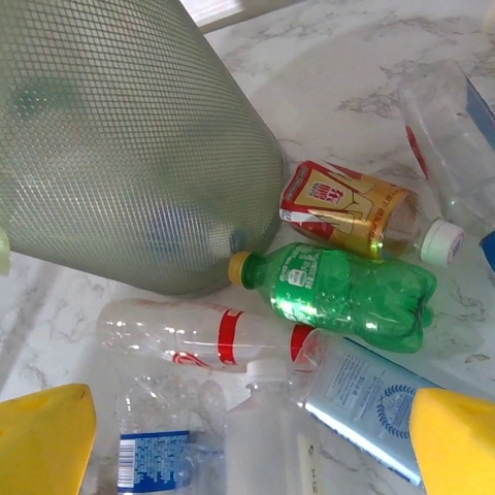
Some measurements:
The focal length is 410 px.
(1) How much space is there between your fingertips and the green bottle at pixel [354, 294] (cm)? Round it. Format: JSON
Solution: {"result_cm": 19}
